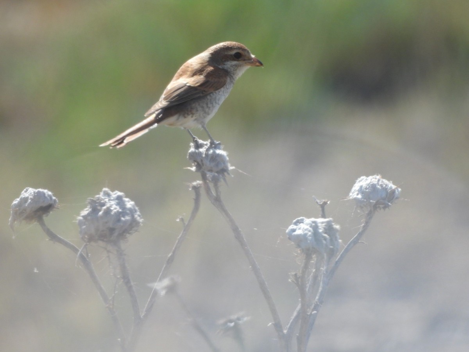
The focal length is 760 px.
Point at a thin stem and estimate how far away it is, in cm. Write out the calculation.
Position in the image: (335, 266)
Edges: (308, 337), (373, 208)
Apparent size = √((373 - 308)² + (337 - 208)²) = 144 px
True size ≈ 13.8 cm
Distance from the camera = focal length · true size / apparent size = 760 · 13.8 / 144 = 72.8 cm
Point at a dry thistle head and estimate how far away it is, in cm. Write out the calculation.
Position in the image: (108, 218)
Edges: (79, 227), (138, 209)
Apparent size = √((138 - 79)² + (227 - 209)²) = 62 px
True size ≈ 5.7 cm
Distance from the camera = focal length · true size / apparent size = 760 · 5.7 / 62 = 69.9 cm
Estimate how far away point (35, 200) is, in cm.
71.6
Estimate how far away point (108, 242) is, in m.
0.710
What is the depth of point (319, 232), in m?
0.698
